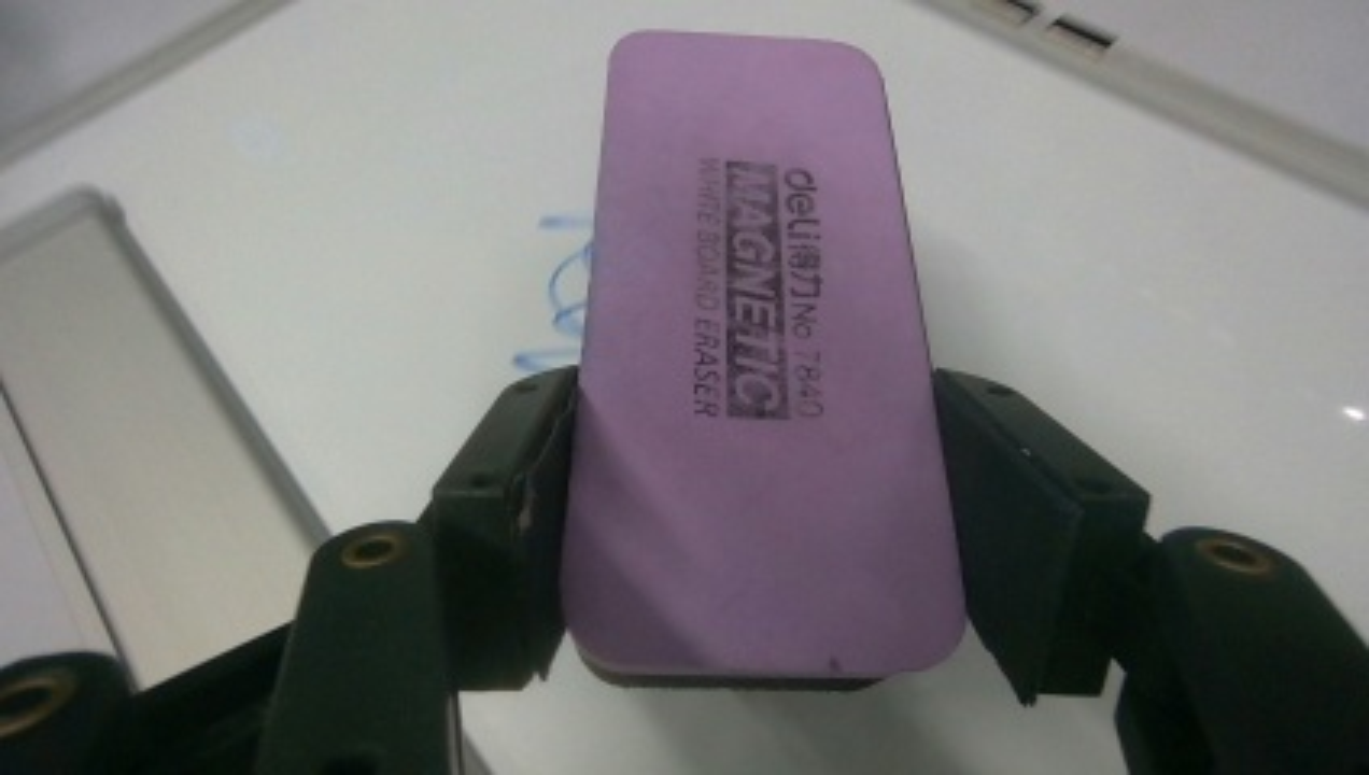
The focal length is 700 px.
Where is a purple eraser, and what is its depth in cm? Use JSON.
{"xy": [757, 563], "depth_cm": 8.3}
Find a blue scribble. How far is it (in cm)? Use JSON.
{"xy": [566, 314], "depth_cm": 18.3}
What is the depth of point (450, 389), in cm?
17.7
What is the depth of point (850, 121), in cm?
12.2
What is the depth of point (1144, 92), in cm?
19.4
